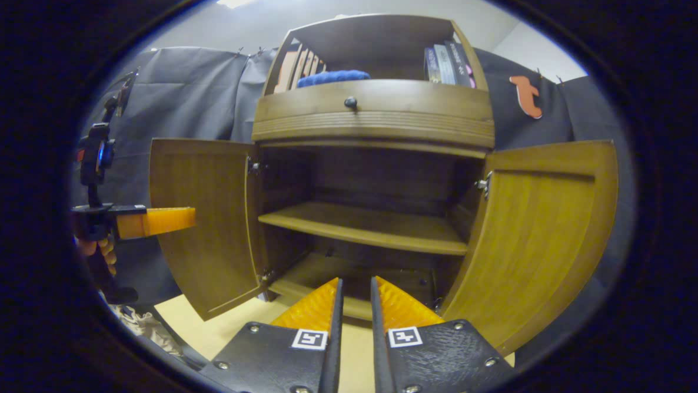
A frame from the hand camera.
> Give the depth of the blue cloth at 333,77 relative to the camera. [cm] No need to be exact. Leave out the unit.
37
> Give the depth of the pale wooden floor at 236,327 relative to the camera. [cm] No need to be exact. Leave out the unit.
41
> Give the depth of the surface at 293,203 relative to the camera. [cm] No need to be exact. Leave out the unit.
60
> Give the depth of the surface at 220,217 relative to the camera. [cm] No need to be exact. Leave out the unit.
34
